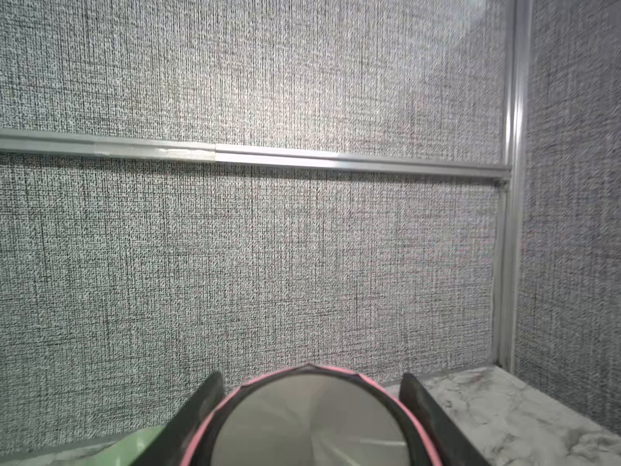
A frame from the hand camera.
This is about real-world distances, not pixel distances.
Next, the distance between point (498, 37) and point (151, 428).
104.7 cm
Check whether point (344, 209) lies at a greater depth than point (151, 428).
yes
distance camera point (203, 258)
50.5 cm
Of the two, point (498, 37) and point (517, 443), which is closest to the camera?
point (517, 443)
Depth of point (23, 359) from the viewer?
42.8 cm
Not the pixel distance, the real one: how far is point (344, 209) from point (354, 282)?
15.8 cm
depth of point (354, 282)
59.7 cm
